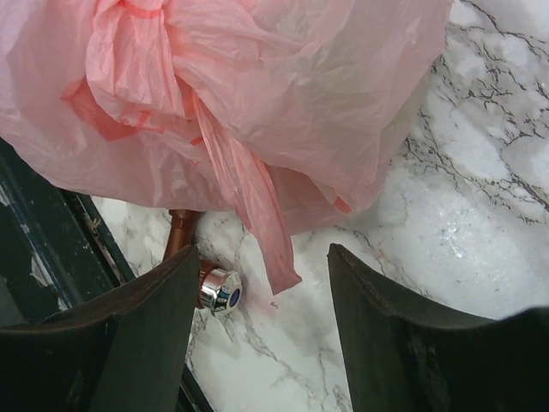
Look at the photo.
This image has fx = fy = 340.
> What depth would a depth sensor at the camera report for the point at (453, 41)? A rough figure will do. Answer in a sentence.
From the lens, the point at (453, 41) is about 0.22 m away.
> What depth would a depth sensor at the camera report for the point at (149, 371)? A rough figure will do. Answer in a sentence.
From the lens, the point at (149, 371) is about 0.09 m away.
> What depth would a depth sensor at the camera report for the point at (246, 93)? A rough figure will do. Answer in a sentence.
From the lens, the point at (246, 93) is about 0.13 m away.
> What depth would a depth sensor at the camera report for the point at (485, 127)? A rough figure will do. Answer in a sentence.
From the lens, the point at (485, 127) is about 0.22 m away.
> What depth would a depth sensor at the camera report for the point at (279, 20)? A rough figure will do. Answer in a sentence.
From the lens, the point at (279, 20) is about 0.12 m away.
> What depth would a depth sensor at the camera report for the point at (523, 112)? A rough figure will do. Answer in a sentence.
From the lens, the point at (523, 112) is about 0.22 m away.
